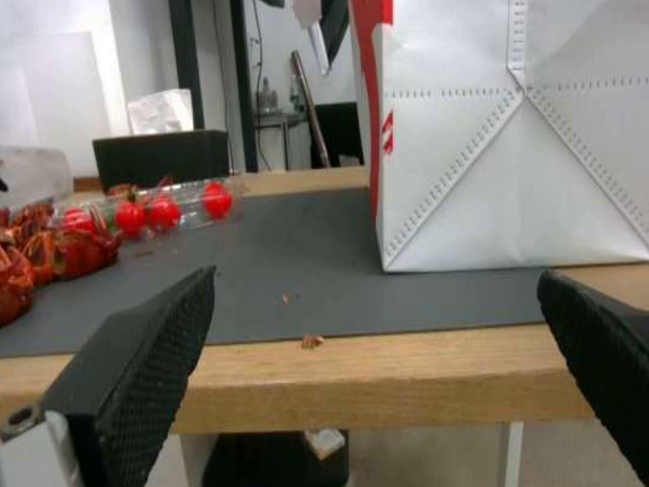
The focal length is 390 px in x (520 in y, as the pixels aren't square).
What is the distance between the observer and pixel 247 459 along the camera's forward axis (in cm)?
122.6

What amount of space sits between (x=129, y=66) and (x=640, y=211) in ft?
2.992

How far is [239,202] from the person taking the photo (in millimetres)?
572

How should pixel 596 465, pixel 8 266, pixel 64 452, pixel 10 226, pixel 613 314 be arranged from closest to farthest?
pixel 64 452 → pixel 613 314 → pixel 8 266 → pixel 10 226 → pixel 596 465

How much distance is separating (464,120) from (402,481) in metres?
1.117

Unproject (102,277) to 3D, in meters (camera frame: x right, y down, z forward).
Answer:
(-0.190, 0.023, 0.342)

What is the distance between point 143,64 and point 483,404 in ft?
3.094

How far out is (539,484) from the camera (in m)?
1.084

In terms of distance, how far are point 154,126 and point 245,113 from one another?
667 millimetres

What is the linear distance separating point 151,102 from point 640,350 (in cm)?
84.6

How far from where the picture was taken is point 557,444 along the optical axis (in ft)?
3.950

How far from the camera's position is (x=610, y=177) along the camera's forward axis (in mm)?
257

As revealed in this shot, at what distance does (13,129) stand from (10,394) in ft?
2.838

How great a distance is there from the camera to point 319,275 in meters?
0.302

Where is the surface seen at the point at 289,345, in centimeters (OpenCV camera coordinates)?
(-2.0, 4.3, 21.9)

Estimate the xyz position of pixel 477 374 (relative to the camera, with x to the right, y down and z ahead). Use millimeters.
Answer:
(73, 47, 180)

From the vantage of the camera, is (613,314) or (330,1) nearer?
(613,314)

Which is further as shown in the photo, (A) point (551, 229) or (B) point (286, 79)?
(B) point (286, 79)

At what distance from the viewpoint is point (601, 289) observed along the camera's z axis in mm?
242

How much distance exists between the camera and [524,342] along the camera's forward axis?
19.7cm

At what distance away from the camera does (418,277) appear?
11.04 inches

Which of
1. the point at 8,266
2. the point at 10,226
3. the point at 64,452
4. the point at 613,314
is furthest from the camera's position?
the point at 10,226

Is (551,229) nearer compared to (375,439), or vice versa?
(551,229)
